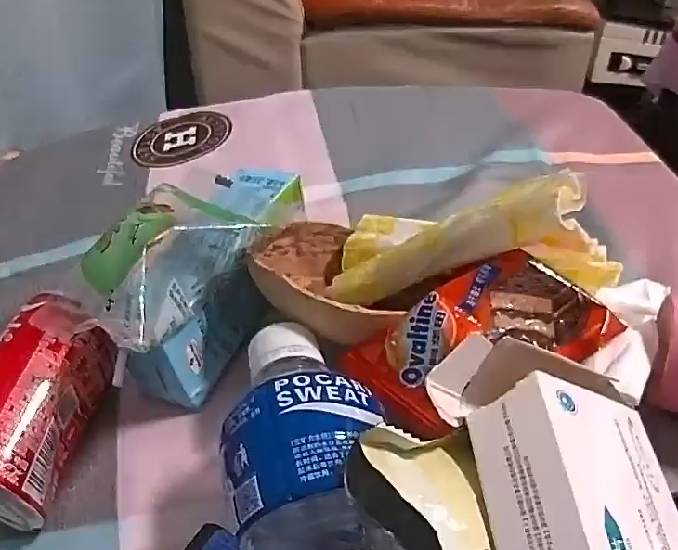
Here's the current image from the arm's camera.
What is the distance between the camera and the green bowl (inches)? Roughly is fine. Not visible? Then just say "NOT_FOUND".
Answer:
NOT_FOUND
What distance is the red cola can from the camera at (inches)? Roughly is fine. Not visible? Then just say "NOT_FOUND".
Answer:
about 8 inches
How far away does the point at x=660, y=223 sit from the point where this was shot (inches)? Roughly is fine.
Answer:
about 13 inches
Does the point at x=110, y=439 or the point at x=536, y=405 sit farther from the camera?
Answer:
the point at x=110, y=439
